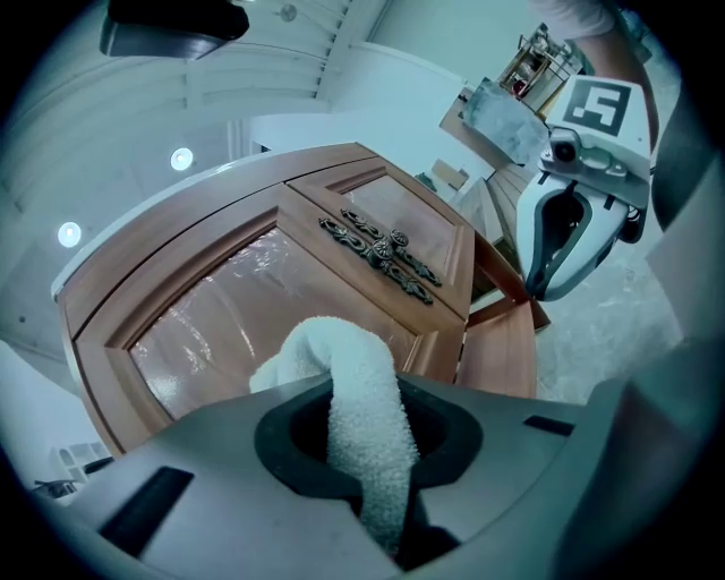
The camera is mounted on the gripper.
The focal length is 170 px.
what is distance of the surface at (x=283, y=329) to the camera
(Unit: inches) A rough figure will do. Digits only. 5
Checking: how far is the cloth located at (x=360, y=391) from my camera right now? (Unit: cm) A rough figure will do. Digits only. 6
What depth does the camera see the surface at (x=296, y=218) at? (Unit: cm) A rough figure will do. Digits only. 16
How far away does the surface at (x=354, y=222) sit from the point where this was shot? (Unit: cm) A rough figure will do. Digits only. 19
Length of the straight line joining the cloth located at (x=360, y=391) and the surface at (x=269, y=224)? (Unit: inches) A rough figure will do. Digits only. 6
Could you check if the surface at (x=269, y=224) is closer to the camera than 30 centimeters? Yes
